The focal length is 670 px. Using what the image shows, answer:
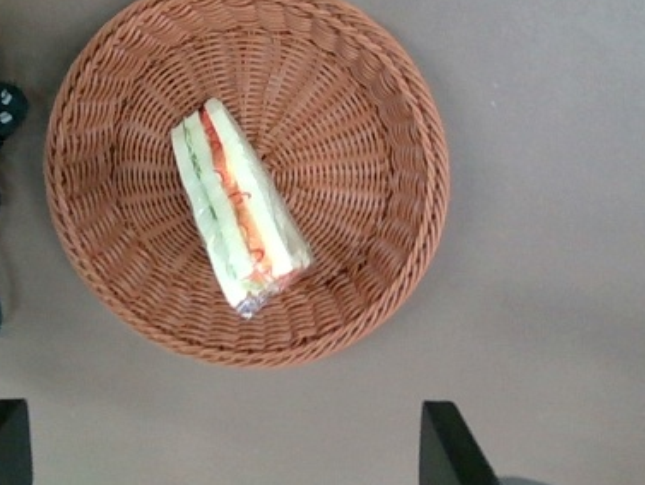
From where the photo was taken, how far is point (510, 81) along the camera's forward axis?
1.639 feet

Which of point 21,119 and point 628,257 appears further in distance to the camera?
point 628,257

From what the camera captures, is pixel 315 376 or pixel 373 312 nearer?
pixel 373 312

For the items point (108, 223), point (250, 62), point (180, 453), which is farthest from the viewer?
point (180, 453)

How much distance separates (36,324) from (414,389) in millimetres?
338

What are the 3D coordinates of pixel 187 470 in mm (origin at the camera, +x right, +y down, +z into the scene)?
(-128, 212, 629)

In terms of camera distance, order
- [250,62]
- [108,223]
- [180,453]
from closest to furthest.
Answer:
[250,62] < [108,223] < [180,453]

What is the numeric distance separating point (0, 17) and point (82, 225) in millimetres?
173

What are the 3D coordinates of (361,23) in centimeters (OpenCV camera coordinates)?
(2.5, -14.4, 42.9)

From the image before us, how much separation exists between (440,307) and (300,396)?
14.8 centimetres

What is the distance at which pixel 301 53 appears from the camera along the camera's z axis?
0.477 meters

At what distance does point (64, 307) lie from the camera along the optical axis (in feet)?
1.876

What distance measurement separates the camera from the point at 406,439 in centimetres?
61.2

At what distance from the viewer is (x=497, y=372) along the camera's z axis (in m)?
0.587

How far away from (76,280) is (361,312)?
24.8cm

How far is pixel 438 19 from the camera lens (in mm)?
484

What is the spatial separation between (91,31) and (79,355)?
11.16 inches

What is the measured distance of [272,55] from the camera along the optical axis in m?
0.478

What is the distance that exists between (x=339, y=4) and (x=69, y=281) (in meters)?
0.328

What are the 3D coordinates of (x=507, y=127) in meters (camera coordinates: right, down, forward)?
(0.140, -0.088, 0.512)

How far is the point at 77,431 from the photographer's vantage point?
0.616 metres

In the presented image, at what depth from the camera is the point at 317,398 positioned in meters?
0.599

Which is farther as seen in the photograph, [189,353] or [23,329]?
[23,329]
